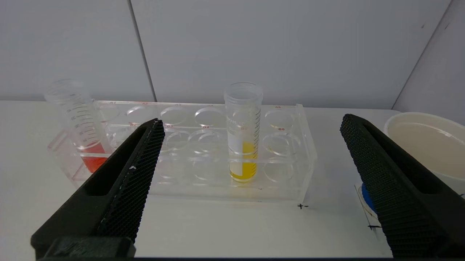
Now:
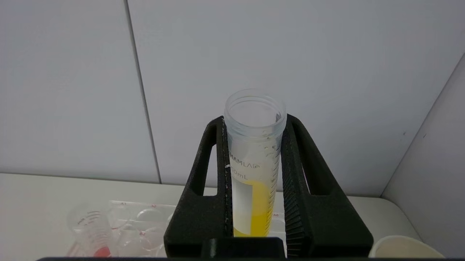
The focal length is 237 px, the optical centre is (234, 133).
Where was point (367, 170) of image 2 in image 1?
[379, 76]
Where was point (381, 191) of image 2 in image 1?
[392, 104]
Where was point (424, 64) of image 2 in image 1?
out of view
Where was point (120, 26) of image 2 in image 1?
out of view
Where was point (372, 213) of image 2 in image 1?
[381, 121]
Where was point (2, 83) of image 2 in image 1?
out of view
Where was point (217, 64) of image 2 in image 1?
out of view
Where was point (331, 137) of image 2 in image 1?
[340, 32]
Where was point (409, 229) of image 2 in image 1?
hidden
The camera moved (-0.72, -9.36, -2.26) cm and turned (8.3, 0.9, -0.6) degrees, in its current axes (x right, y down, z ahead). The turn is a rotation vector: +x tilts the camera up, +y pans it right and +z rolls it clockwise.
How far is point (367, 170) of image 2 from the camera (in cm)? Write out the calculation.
Match in image 1: (379, 76)
Lens distortion: small
Without the rotation = (379, 76) rotated by (-8.3, -0.9, 0.6) degrees = (371, 113)
Parallax in y = 113 - 170 = -57 px
Pixels from centre = 113 - 133 = -20 px
Depth = (focal length * move down - pixels from centre * move ahead) / parallax = (237 * (-9.36) - (-20) * (-2.26)) / (-57) = (-2218.32 - 45.2) / (-57) = -2263.52 / (-57) = 39.7 cm
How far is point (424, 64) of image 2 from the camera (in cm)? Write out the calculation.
Match in image 1: out of view, so can't triangulate
Depth by eye: about 29.2 cm
